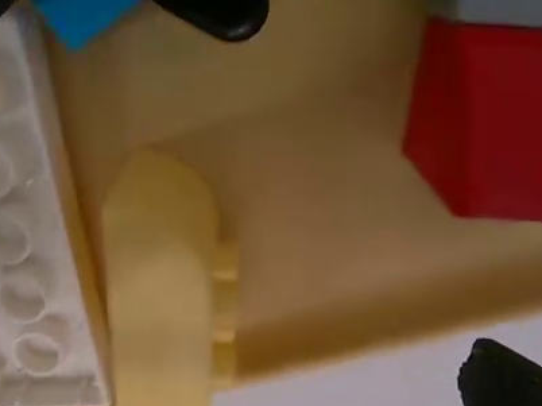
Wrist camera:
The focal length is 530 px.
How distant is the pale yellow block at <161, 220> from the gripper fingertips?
2.8 centimeters.
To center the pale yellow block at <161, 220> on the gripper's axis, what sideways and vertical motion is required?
Left 0.9 centimeters; up 2.4 centimeters.
